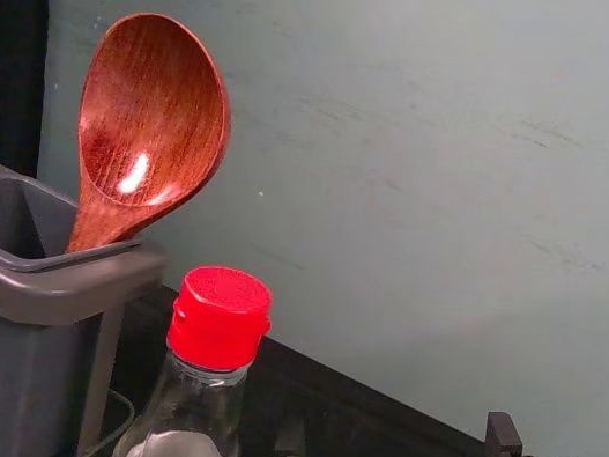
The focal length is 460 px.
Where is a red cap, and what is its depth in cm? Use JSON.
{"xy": [220, 324], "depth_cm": 13.2}
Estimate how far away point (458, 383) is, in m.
0.713
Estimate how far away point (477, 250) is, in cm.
65.2
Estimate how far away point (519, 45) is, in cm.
57.3
